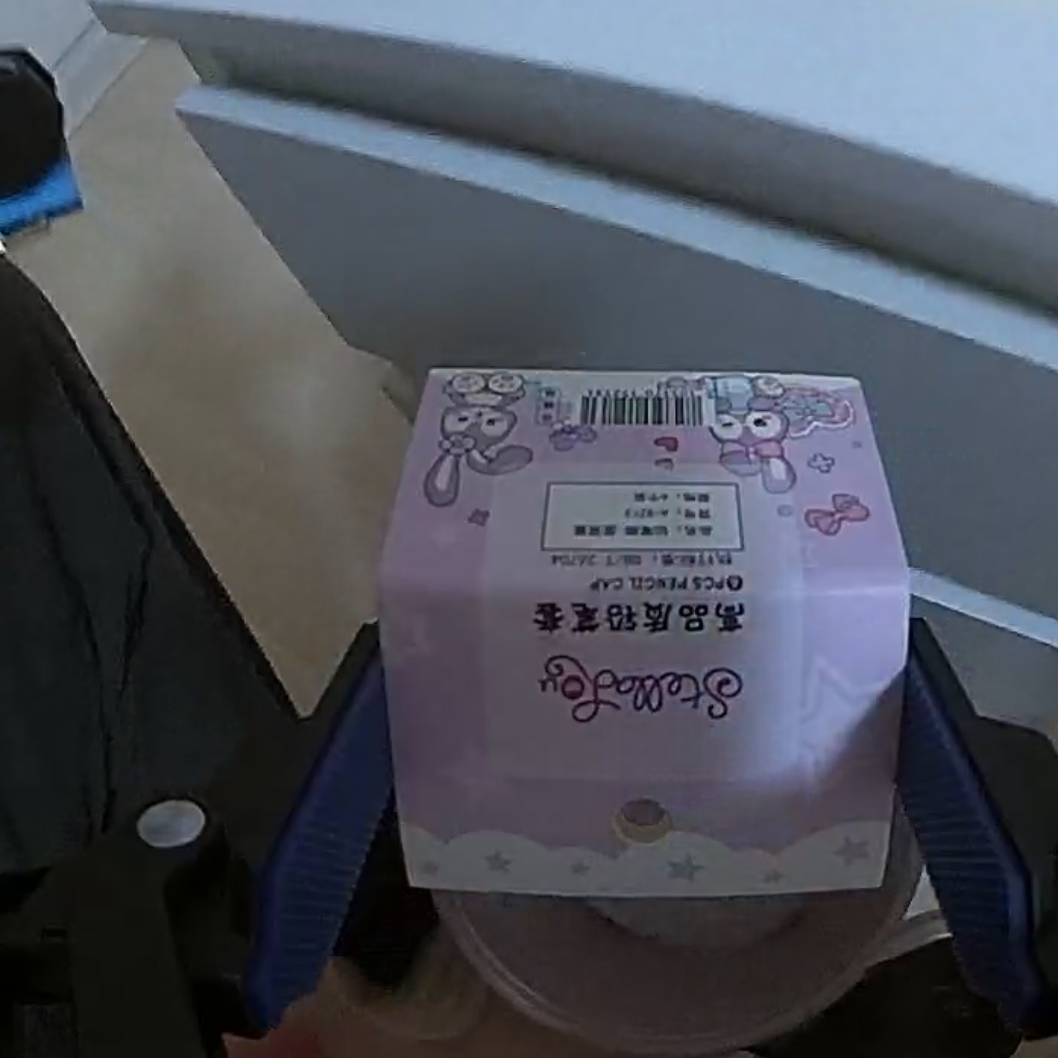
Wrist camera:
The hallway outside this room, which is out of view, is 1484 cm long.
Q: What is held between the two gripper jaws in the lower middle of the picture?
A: A package of pencil caps
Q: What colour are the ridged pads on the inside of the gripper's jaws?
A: The ridged pads are dark blue.
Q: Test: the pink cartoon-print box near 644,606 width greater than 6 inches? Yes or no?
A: no
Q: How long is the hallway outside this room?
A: 1484 cm
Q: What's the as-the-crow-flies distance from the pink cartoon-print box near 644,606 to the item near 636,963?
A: Straight line: 17.0 inches.
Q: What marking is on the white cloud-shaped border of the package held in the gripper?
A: Small stars
